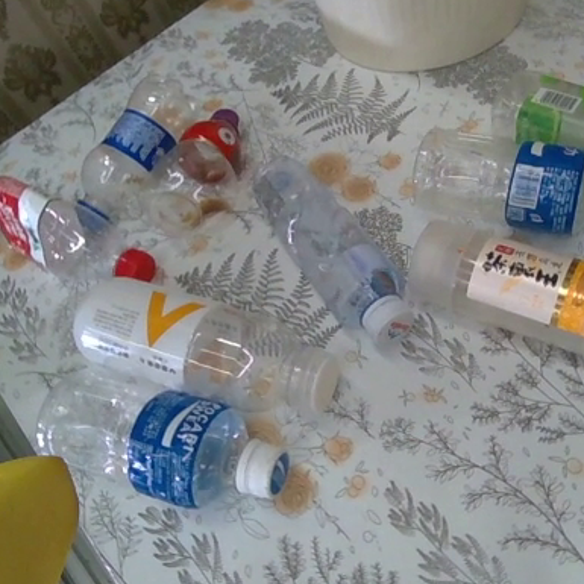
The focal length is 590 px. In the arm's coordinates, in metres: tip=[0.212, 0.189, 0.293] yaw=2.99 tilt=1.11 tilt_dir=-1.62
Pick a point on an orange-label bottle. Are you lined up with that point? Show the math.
Orange-label bottle: at (540, 290)
Spot straight below the gripper: below the picture
Offset right in the picture ≈ 0.066 m
Offset up in the picture ≈ 0.174 m
Picture right, in the arm's axes = (cos(yaw), sin(yaw)) = (cos(2.99), sin(2.99)) = (-0.989, 0.151)
Picture up, in the arm's axes = (-sin(yaw), cos(yaw)) = (-0.151, -0.989)
Move = offset right × picture right + offset up × picture up = 0.066 × (-0.989, 0.151) + 0.174 × (-0.151, -0.989) = (-0.092, -0.162) m
New position = tip + move = (0.212, 0.189) + (-0.092, -0.162) = (0.120, 0.027) m
Length of the move = √((-0.092)² + (-0.162)²) = 0.186 m
Lined up (within 0.02 m)? 0.186 ≥ 0.02, so no
